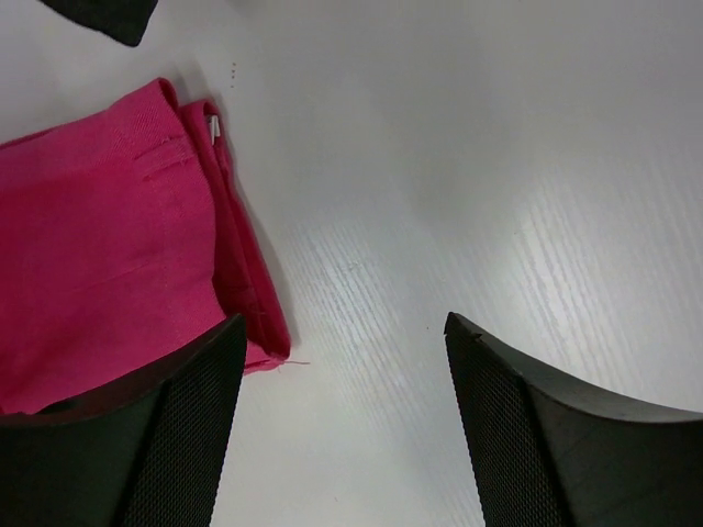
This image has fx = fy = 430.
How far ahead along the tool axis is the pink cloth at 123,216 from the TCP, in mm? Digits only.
126
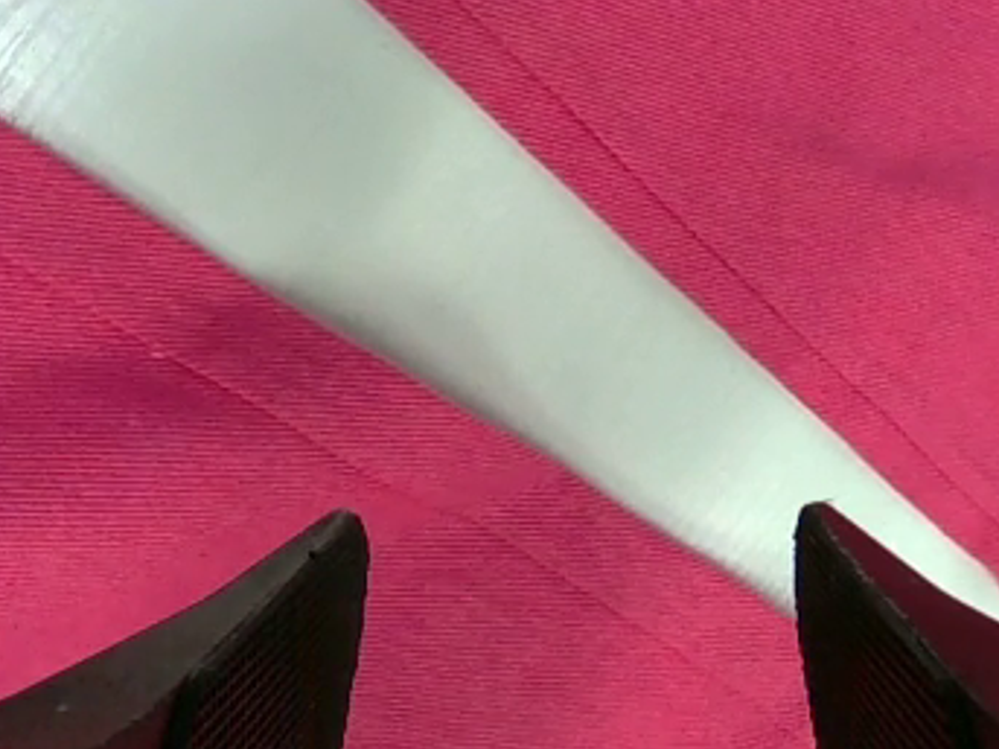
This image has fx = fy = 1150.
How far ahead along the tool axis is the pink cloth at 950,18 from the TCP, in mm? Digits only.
166
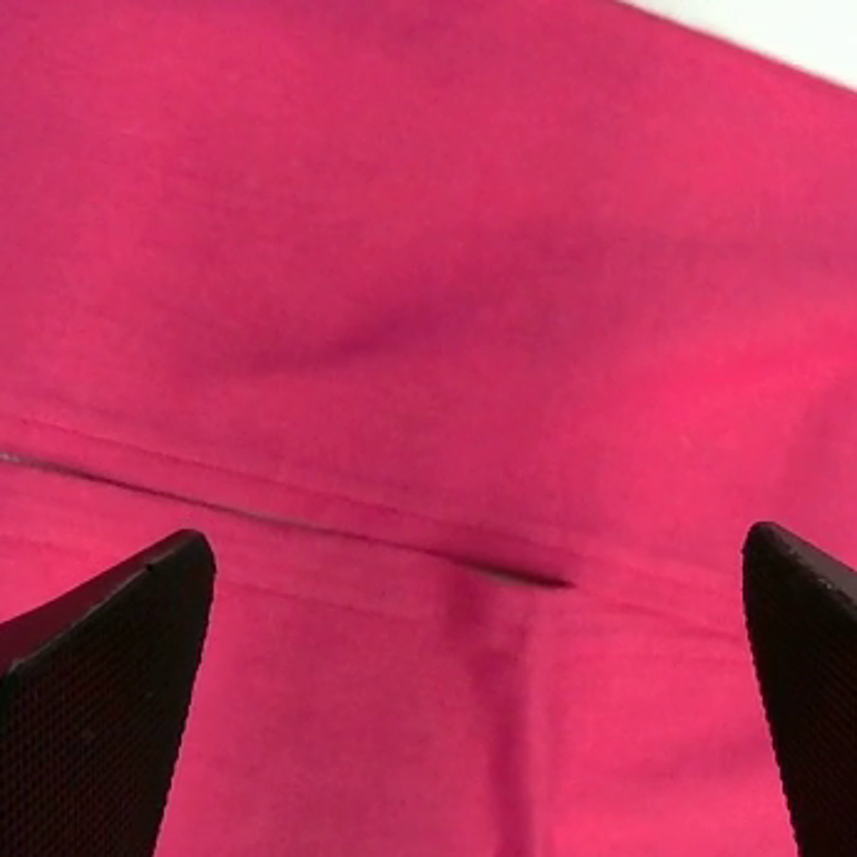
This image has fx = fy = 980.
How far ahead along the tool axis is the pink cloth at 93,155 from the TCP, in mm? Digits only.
172
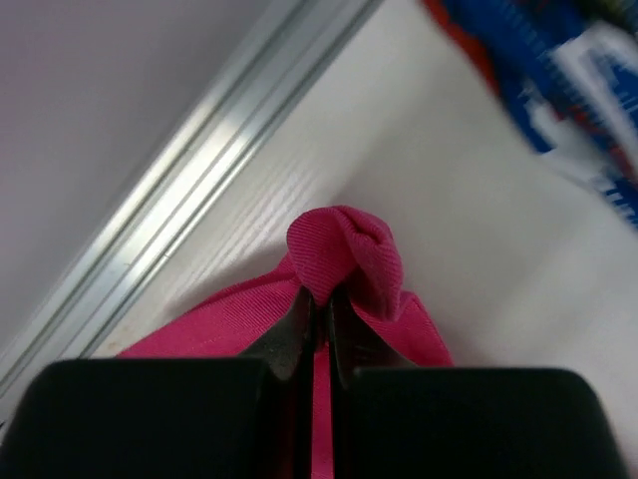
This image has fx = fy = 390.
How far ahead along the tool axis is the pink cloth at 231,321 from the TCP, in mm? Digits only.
19
